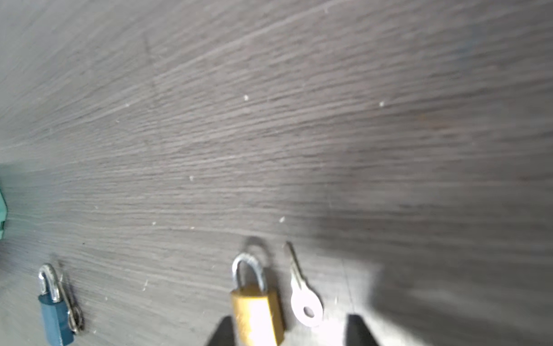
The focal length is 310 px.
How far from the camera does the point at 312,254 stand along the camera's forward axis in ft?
0.38

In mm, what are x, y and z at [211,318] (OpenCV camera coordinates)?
(-32, 67, 157)

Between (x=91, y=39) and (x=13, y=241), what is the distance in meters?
0.27

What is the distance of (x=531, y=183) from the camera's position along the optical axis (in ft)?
0.23

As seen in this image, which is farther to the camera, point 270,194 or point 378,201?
point 270,194

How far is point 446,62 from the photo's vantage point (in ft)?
0.26

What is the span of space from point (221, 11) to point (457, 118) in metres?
0.10

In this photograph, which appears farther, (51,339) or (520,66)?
(51,339)

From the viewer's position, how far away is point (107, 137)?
19.2cm

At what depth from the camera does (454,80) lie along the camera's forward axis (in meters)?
0.08

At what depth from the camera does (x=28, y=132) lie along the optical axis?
0.27 meters

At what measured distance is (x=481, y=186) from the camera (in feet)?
0.26

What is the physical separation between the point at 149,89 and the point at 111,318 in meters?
0.16

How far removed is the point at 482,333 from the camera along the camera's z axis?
8.4cm

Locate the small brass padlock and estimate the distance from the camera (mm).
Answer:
[258,318], 124 mm

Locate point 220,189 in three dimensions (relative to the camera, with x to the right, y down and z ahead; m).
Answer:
(-0.025, 0.007, 0.139)

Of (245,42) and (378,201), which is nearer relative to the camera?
(378,201)

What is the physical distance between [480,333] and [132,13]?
0.19m
